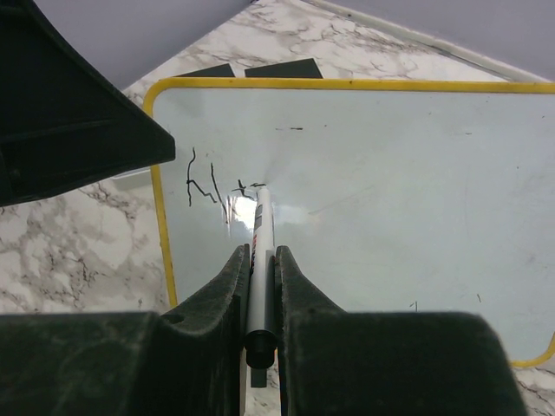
Point (399, 262) farther than point (133, 140) by?
Answer:
0.081 m.
Does point (498, 257) fall at a range of less than 0.6 m from the camera? (yes/no)
Answer:
Yes.
Point (396, 162) nearer to the lens than point (225, 328)? (yes/no)
Answer:
No.
How far off is point (121, 130) from whoever took this picture?
Answer:
0.151 m.
What's the z-distance of point (425, 276) from the camera?
Answer:
0.239 m.
In three-dimensional space, how far apart are point (396, 162) and point (121, 130)?
Answer:
0.155 m.
distance from point (425, 276) to point (498, 257)?
Answer:
0.050 m.
